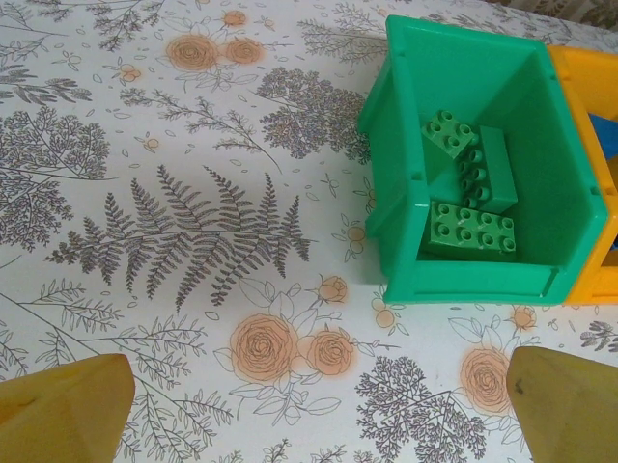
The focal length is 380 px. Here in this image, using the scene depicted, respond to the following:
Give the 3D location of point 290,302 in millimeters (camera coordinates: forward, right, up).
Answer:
(239, -14, -45)

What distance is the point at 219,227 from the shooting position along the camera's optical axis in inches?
9.82

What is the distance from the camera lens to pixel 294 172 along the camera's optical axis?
27.7 cm

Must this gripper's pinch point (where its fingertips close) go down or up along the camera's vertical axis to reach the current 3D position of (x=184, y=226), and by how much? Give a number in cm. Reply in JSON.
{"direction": "up", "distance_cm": 3.8}

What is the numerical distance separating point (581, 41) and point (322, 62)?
1.026 ft

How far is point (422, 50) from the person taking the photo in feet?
0.851

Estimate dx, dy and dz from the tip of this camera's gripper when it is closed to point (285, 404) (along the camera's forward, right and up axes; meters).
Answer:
(0.121, -0.017, -0.065)

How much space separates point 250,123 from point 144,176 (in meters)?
0.087

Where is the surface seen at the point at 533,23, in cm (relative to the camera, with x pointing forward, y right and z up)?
(41.3, 24.6, 23.2)

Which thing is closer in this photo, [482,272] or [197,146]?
[482,272]

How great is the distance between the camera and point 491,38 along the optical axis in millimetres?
258

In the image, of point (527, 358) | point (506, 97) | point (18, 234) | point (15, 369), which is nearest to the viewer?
point (527, 358)

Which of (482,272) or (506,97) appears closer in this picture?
(482,272)

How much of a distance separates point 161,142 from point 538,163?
10.32 inches

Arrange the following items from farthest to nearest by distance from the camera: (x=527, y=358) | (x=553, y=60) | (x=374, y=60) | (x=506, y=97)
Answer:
(x=374, y=60)
(x=506, y=97)
(x=553, y=60)
(x=527, y=358)

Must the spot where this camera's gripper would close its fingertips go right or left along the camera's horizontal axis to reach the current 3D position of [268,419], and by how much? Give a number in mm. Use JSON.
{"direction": "left", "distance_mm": 26}

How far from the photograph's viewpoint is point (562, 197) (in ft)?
0.764

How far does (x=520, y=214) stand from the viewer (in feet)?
0.880

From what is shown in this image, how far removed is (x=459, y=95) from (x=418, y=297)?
6.88 inches

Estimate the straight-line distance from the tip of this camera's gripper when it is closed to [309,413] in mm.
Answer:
140

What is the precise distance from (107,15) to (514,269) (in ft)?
1.178

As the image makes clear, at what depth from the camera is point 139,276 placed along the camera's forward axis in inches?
8.95

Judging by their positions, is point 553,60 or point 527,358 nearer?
point 527,358

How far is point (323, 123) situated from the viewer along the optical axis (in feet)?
0.985

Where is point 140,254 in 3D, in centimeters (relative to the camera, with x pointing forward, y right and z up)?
(23.3, -10.7, -1.4)

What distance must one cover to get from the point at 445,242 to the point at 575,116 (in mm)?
116

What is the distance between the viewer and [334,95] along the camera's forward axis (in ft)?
1.031
